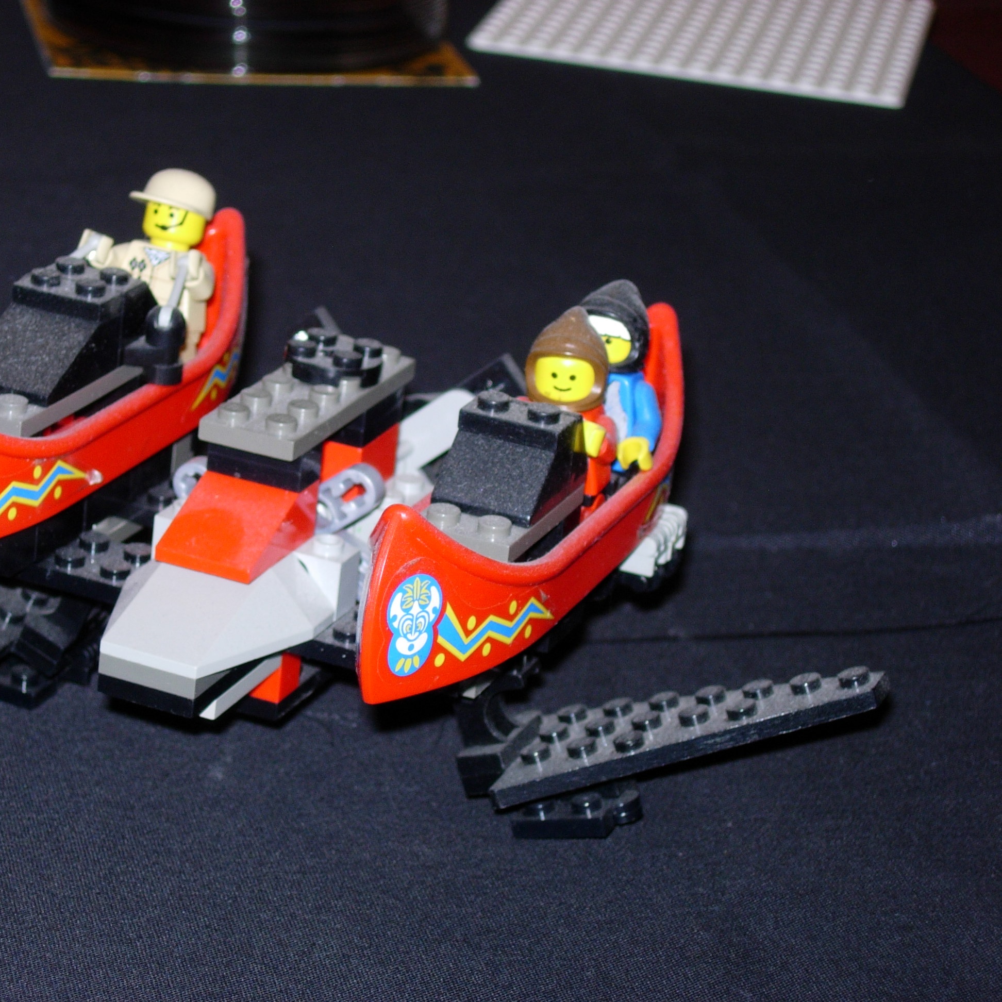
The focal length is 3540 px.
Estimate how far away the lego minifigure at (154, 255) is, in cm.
59.8
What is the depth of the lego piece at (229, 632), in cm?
53.8
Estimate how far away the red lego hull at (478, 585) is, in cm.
54.3
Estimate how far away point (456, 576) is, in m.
0.530
